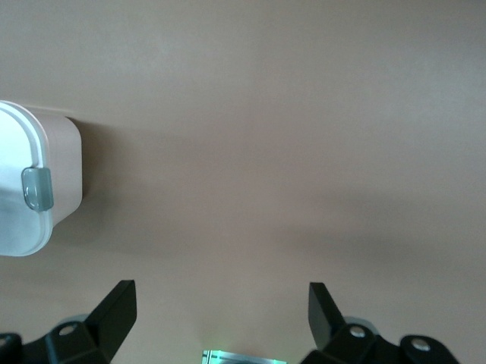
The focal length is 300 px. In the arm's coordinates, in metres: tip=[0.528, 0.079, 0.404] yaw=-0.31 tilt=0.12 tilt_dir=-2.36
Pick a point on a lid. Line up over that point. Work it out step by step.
Lid: pixel (26, 186)
Spot straight below the gripper: (248, 168)
Offset right in the picture ≈ -0.316 m
Offset up in the picture ≈ 0.002 m
Picture right, in the arm's axes = (cos(yaw), sin(yaw)) = (cos(-0.31), sin(-0.31)) = (0.952, -0.305)
Picture up, in the arm's axes = (-sin(yaw), cos(yaw)) = (0.305, 0.952)
Move = offset right · picture right + offset up · picture up = -0.316 · (0.952, -0.305) + 0.002 · (0.305, 0.952) = (-0.300, 0.098) m
New position = tip + move = (0.528, 0.079) + (-0.300, 0.098) = (0.228, 0.177) m
Length of the move = √((-0.300)² + 0.098²) = 0.316 m
Lined up to begin with (within 0.02 m)? 0.316 ≥ 0.02, so no
